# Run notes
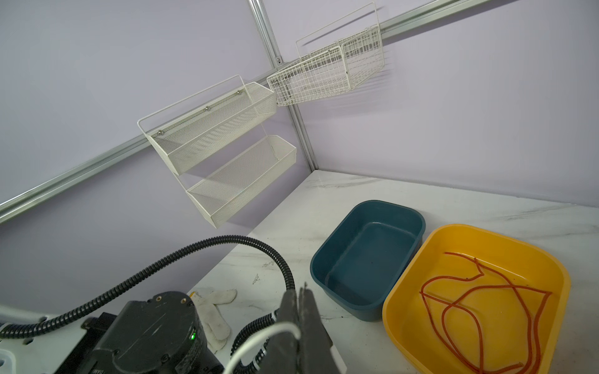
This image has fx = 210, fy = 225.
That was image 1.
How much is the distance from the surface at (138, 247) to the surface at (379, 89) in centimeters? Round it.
Around 76 cm.
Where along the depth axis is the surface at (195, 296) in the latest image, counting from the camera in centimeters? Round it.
Around 58 cm.
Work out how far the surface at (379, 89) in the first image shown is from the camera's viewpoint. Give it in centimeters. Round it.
Around 57 cm.
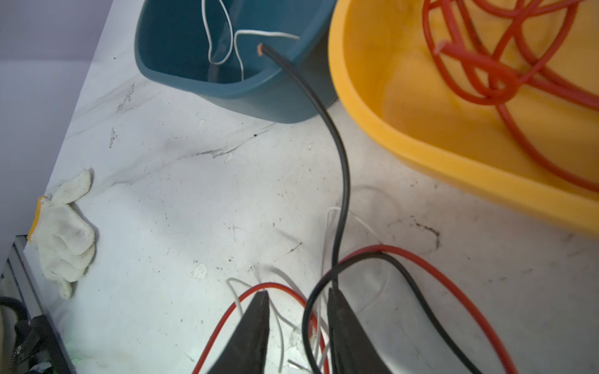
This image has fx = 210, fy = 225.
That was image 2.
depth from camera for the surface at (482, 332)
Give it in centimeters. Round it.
Around 10 cm.
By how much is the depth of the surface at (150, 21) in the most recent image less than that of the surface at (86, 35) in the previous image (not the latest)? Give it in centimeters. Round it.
29 cm.
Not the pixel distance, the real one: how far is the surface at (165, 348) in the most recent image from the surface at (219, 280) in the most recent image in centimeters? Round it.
Around 8 cm.
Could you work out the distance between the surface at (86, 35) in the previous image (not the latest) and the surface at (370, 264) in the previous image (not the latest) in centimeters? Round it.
Around 77 cm.
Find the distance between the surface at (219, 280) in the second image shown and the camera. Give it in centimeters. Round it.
Around 17 cm.
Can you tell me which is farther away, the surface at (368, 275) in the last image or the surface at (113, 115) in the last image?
The surface at (113, 115) in the last image.
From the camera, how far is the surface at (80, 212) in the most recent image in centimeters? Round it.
Around 29 cm.
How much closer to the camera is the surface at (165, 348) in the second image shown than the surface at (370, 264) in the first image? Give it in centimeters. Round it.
28 cm.
